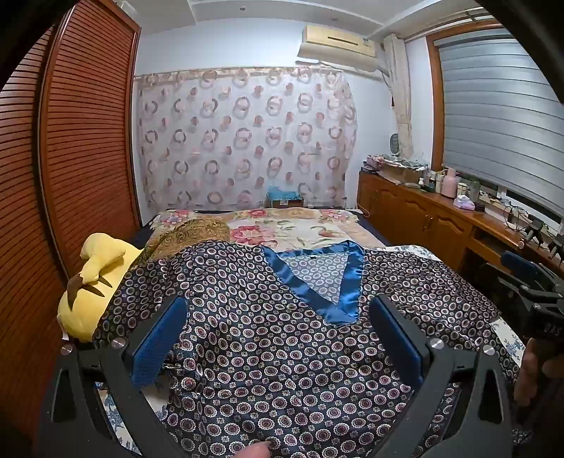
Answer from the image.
The camera depth at the yellow plush toy at pixel 95,278 is 42.9 cm.
Of the point at 153,112 and the bed at pixel 299,225, the one sitting further away is the point at 153,112.
The segment joining the bed at pixel 299,225 and the yellow plush toy at pixel 95,278 has a length of 112.4 cm.
Of the point at 336,406 and the point at 135,210, the one in front from the camera's view is the point at 336,406.
